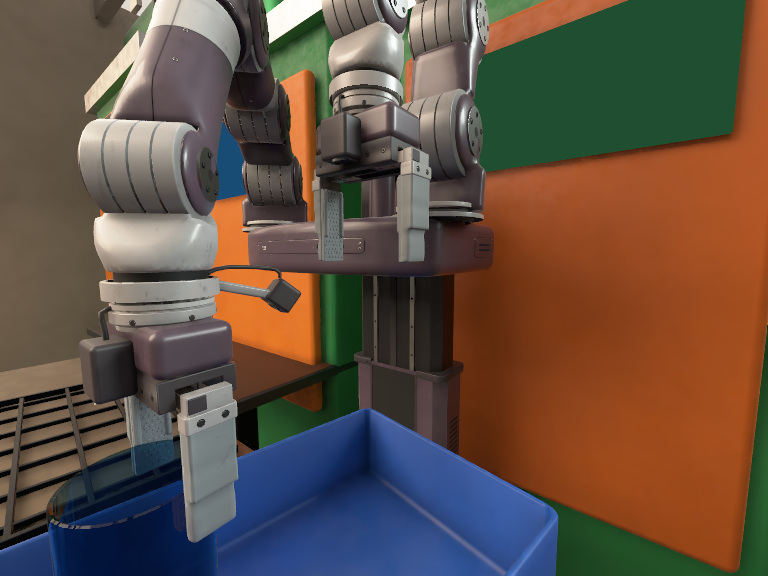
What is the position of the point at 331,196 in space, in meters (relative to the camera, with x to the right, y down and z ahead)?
(-0.056, -0.097, 0.351)

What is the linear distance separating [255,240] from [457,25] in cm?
45.0

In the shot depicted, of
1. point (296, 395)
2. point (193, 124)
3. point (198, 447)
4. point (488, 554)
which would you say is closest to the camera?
point (198, 447)

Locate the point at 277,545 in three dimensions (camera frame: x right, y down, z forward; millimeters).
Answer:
(-104, 251, 323)

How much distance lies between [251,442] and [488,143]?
3.542 feet

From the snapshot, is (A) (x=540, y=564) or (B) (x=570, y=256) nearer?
(A) (x=540, y=564)

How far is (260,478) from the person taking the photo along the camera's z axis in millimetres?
338

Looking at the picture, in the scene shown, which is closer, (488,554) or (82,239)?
(488,554)

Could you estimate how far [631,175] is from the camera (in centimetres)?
65.1

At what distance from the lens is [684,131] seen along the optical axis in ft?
1.93

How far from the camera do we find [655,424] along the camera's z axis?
660mm

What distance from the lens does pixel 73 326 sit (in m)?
2.91

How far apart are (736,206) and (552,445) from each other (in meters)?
0.59

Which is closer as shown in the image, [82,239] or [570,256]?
[570,256]

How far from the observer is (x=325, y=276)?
1.22 metres

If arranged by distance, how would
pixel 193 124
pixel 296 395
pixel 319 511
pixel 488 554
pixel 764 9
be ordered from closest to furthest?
pixel 193 124
pixel 488 554
pixel 319 511
pixel 764 9
pixel 296 395

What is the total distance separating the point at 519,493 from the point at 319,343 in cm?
102.5

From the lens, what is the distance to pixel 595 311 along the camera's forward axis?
707mm

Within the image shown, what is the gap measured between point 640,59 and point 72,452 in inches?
45.22

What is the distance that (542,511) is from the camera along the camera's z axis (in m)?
0.26

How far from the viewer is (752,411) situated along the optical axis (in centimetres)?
57.9

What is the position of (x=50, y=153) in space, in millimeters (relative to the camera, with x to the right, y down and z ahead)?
(-2746, -1108, 2732)

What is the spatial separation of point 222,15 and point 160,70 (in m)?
0.11
